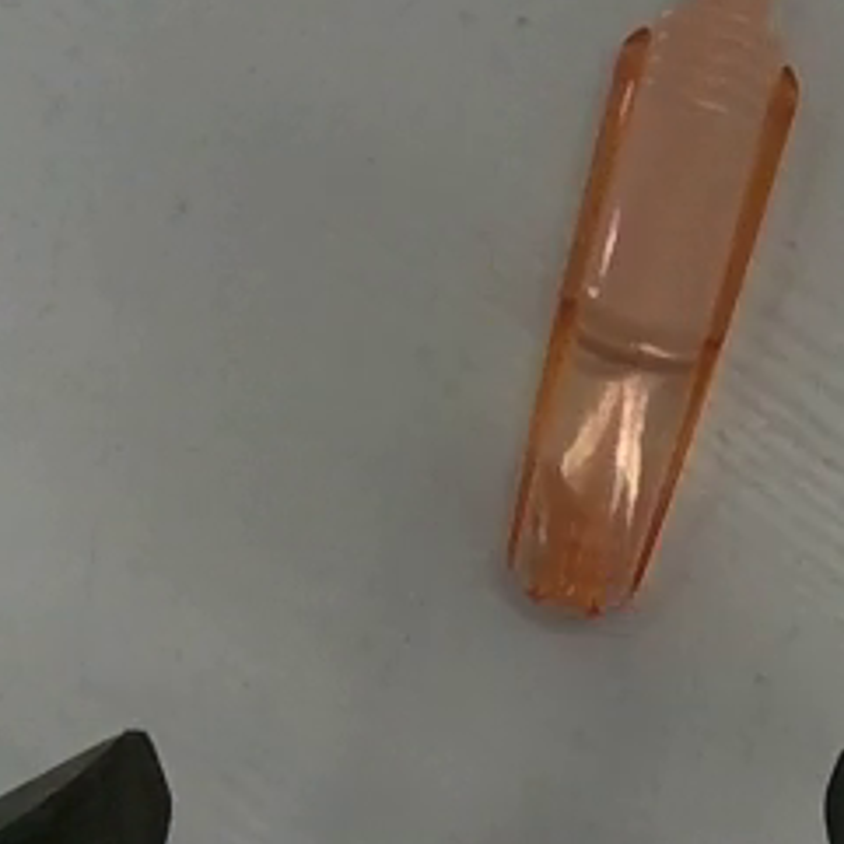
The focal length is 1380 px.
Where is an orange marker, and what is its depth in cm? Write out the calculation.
Pixel: (702, 106)
Edges: (590, 186), (754, 236)
Size in the image = sqrt((754 - 590)^2 + (236 - 186)^2) = 171 px
Actual size: about 2.4 cm
Distance from the camera = focal length * actual size / size in the image = 1380 * 2.4 / 171 = 19.4 cm
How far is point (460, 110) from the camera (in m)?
0.21
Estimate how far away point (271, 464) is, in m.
0.21
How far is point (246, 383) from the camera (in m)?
0.21
